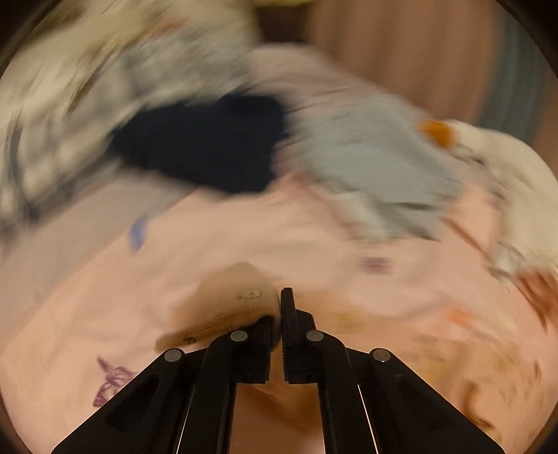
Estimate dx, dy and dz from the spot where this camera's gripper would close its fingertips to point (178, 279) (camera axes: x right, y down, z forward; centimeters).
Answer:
(-9.9, 0.5, 6.3)

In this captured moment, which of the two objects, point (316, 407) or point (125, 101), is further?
point (125, 101)

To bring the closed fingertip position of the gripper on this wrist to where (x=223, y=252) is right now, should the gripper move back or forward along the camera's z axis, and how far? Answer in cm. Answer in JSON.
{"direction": "forward", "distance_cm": 8.9}

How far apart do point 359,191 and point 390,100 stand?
239 mm

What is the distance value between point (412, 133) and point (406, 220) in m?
0.181

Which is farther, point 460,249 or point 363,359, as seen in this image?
point 460,249

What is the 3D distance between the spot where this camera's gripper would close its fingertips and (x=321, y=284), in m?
0.087

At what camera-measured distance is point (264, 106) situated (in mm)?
273

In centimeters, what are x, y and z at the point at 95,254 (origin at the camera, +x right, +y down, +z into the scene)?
(-23.0, 1.9, 19.6)

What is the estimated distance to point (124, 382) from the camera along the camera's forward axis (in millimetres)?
117

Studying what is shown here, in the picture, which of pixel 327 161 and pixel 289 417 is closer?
pixel 289 417

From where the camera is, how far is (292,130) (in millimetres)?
287

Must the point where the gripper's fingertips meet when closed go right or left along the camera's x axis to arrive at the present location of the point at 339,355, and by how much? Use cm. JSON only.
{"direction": "right", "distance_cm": 2.2}

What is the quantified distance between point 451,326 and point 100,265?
420mm

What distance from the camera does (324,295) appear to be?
19.7 centimetres

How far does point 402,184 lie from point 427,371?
0.811 feet

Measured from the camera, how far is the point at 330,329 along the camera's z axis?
0.174m

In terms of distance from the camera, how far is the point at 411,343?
0.544 ft

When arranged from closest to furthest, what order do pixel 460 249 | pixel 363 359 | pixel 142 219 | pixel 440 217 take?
pixel 363 359
pixel 142 219
pixel 460 249
pixel 440 217

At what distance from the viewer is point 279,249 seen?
0.752ft

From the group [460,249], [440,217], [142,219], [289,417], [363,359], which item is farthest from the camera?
[440,217]

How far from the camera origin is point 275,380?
0.142m

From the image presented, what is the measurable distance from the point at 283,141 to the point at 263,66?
0.313 metres

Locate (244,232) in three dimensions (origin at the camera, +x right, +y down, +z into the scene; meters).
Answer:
(-0.038, -0.007, 0.238)

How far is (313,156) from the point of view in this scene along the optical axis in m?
0.282

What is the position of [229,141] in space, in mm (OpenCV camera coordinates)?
(-66, -132, 263)

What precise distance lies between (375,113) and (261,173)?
0.240 m
